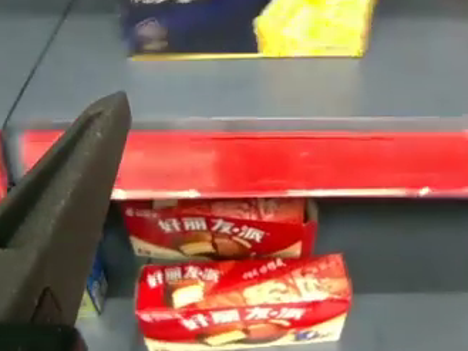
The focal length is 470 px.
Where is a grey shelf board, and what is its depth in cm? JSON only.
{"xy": [453, 310], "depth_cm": 63.0}
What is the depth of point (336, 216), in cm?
71.3
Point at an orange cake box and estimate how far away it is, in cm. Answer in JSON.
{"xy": [225, 306], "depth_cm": 51.9}
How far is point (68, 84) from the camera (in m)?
0.31
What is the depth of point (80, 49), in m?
0.34
